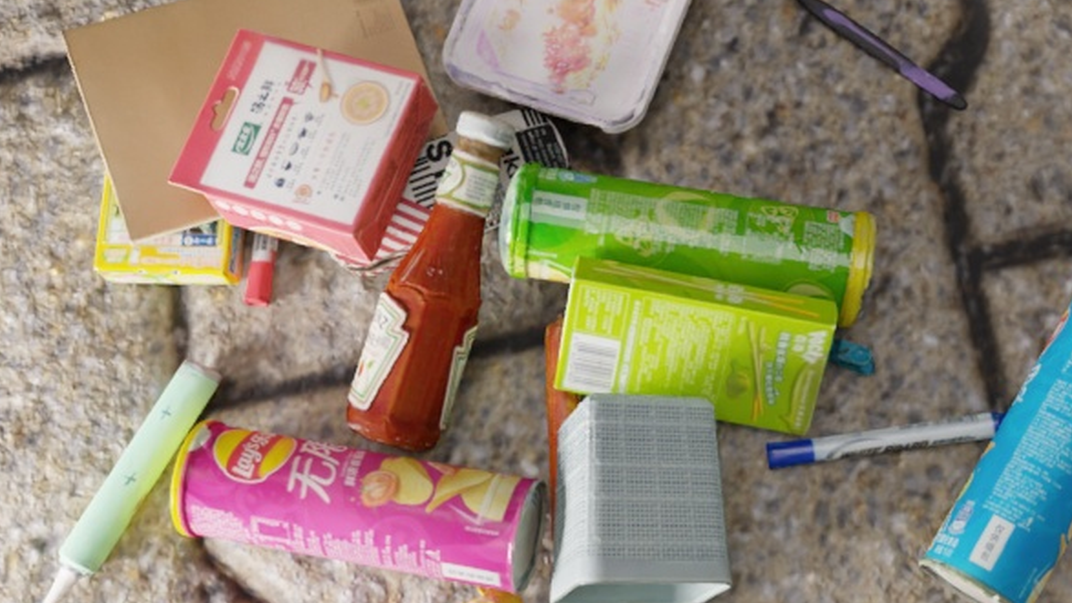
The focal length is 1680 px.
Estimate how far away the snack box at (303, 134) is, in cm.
102.8
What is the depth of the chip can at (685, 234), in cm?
100.8
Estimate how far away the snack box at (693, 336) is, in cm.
99.1
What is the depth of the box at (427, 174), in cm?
105.1
